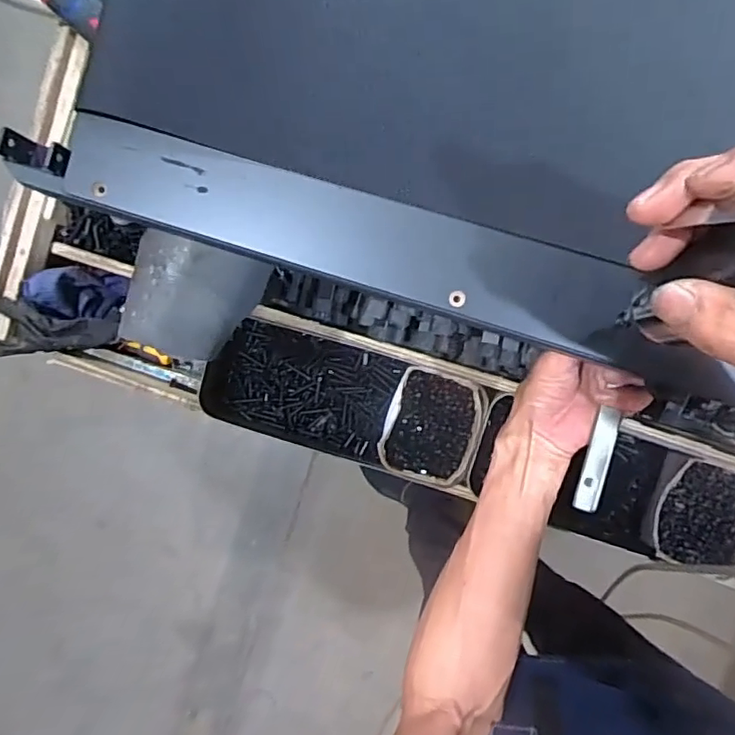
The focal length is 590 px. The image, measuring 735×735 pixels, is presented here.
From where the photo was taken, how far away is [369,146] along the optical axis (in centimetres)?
43.3

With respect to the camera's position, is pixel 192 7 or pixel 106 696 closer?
pixel 192 7

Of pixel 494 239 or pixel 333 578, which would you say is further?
pixel 333 578

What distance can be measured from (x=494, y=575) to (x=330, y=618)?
986mm

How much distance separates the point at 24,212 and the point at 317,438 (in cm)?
43.4

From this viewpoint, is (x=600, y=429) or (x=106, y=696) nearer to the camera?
(x=600, y=429)

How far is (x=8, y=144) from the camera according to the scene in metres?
0.43

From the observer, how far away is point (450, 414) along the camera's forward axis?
677mm

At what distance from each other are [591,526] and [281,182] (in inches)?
19.62

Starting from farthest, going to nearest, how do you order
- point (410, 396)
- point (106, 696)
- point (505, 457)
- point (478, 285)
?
point (106, 696)
point (410, 396)
point (505, 457)
point (478, 285)

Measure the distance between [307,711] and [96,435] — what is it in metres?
0.78

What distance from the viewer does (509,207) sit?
0.41 meters

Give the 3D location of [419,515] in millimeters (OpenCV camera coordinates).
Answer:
(104, 299, 1183)

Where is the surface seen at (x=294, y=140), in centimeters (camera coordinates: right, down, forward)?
(-5.2, -16.3, 42.2)

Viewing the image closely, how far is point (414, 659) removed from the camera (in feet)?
1.50

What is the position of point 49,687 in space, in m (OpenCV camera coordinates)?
(-0.647, 0.652, 1.194)

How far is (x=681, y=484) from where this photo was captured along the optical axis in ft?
2.13

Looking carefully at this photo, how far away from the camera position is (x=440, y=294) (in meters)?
0.39

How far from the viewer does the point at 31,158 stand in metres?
0.43

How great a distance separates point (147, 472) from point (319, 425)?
24.27 inches

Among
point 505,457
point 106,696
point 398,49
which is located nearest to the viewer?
point 398,49

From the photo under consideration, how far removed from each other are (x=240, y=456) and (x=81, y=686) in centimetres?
58.2

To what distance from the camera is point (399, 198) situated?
405 mm
